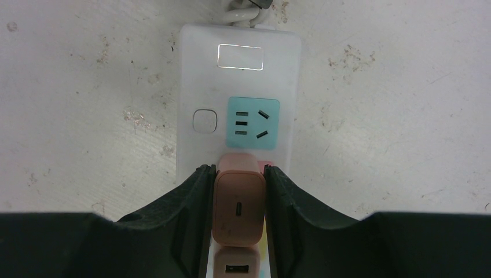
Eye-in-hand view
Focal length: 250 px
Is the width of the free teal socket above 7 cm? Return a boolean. false
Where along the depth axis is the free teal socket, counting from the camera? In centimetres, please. 16.6 cm
